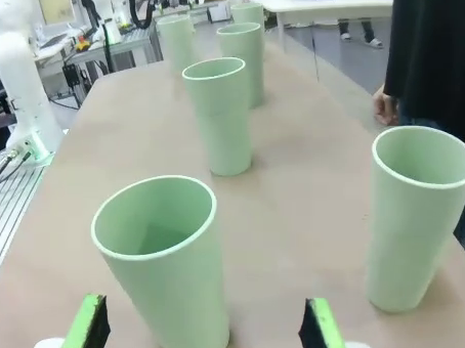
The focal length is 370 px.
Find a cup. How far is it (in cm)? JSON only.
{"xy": [155, 231], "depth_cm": 29.8}
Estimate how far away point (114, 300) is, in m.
0.405
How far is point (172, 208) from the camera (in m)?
0.287
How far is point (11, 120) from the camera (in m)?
2.728
